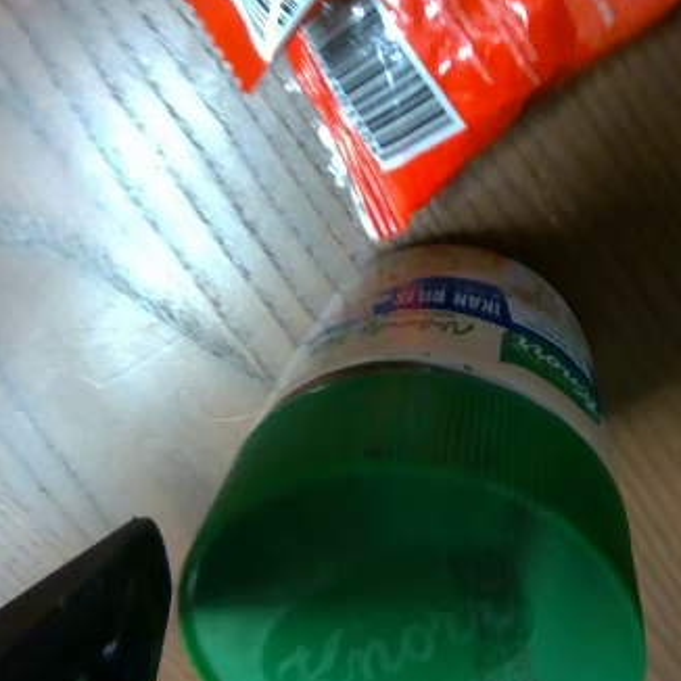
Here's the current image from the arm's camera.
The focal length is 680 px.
**Question:** Which way should the camera pan to bring the red packet at 450,28 to the middle of the frame: left or right?
**Answer:** right

**Question:** If you spun the picture half a turn, which of the green-lidded jar at 416,466 or the red packet at 450,28 would sit lower in the frame?
**Answer:** the red packet

**Question:** Does the red packet at 450,28 appear somewhere other than right of the photo's centre?
**Answer:** no

